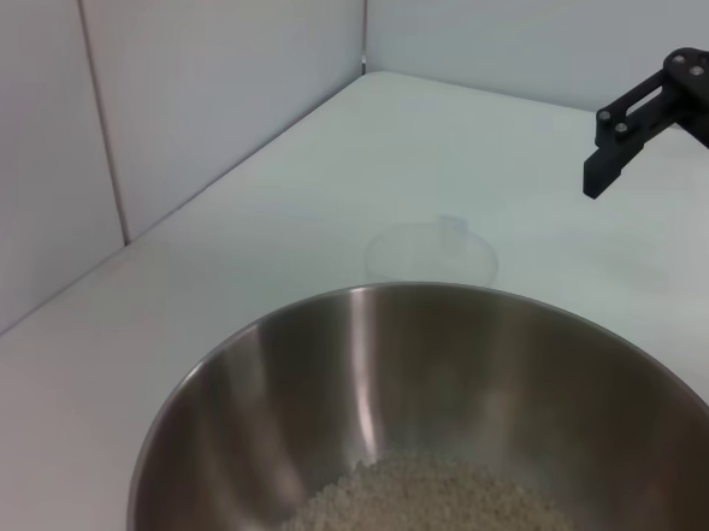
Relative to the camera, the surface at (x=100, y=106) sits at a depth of 46.4 centimetres.
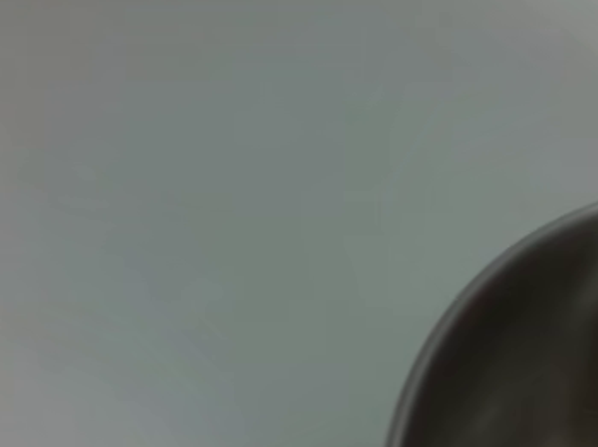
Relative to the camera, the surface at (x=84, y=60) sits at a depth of 38.4 centimetres.
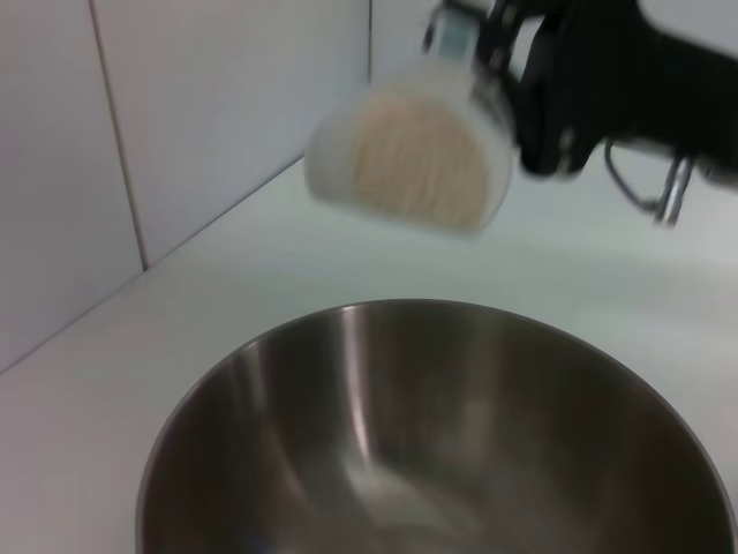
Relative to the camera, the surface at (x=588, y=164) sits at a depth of 68.4 centimetres.
